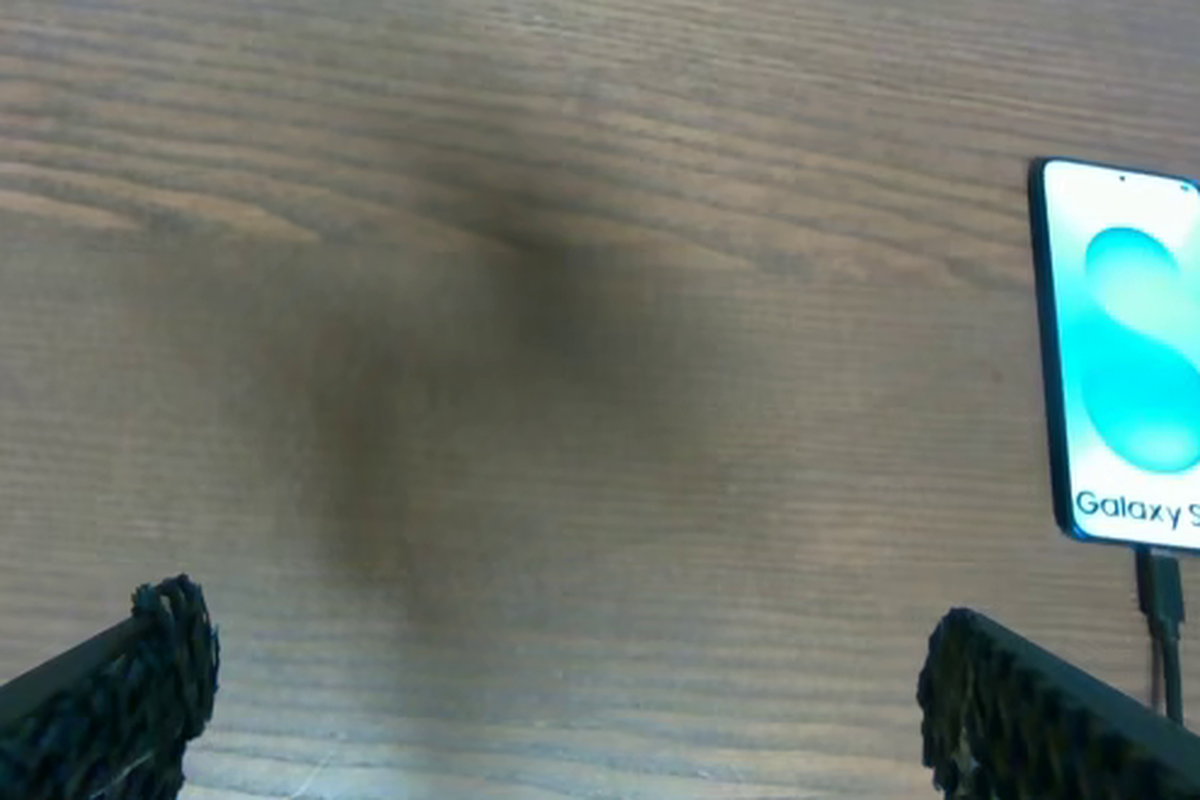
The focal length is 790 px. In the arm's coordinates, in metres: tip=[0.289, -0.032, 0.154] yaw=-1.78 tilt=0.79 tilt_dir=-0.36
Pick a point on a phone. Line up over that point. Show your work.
Phone: at (1152, 478)
Where the gripper would land: (485, 648)
Offset right in the image ≈ 0.246 m
Offset up in the image ≈ 0.061 m
Image right, in the arm's axes = (cos(yaw), sin(yaw)) = (cos(-1.78), sin(-1.78)) = (-0.208, -0.978)
Image up, in the arm's axes = (-sin(yaw), cos(yaw)) = (0.978, -0.208)
Move = offset right × image right + offset up × image up = 0.246 × (-0.208, -0.978) + 0.061 × (0.978, -0.208) = (0.008, -0.253) m
Target = tip + move = (0.289, -0.032) + (0.008, -0.253) = (0.297, -0.285) m
Length of the move = √(0.008² + (-0.253)²) = 0.253 m
Lined up to begin with (within 0.02 m)? 0.253 ≥ 0.02, so no
